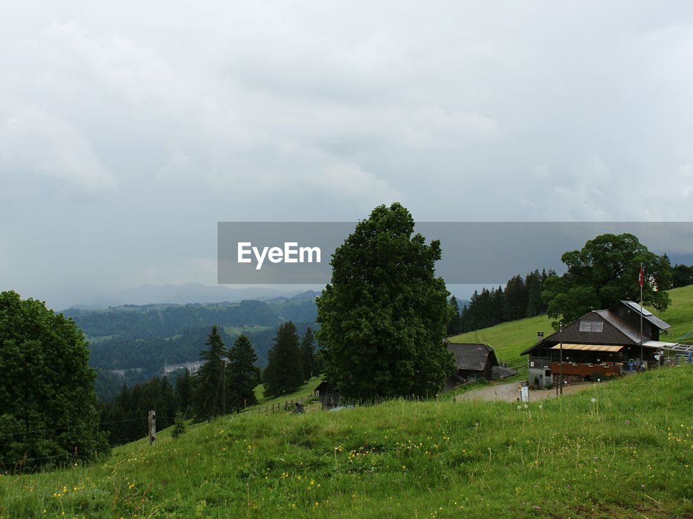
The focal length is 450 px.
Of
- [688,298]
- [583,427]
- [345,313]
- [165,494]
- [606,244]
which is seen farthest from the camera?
[688,298]

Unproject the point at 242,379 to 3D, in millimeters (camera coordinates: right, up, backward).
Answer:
(-17267, -19879, -75593)

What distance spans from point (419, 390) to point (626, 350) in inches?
1065

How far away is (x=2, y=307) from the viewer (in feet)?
82.3

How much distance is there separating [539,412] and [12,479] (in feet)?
47.8

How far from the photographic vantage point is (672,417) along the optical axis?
1224cm

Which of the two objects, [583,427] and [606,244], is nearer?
[583,427]

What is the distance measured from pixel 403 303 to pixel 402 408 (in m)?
10.3

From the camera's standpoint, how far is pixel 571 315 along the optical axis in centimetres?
5179

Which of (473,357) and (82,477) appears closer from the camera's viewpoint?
(82,477)

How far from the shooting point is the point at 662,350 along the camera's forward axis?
124ft

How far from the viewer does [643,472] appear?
8.89 meters

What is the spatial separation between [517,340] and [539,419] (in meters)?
65.9

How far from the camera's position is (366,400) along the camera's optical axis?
22156 millimetres

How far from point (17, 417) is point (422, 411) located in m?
21.5

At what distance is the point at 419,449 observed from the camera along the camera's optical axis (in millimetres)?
11149

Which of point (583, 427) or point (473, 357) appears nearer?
point (583, 427)

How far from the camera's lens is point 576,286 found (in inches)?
2106

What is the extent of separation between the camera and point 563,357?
4507 centimetres

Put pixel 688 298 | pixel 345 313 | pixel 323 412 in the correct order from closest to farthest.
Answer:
pixel 323 412
pixel 345 313
pixel 688 298

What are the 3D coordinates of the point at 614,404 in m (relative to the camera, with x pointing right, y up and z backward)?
(8.35, -4.54, -14.29)

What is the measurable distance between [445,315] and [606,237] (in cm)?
3622

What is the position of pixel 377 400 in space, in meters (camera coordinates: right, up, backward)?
(1.40, -6.38, -20.57)
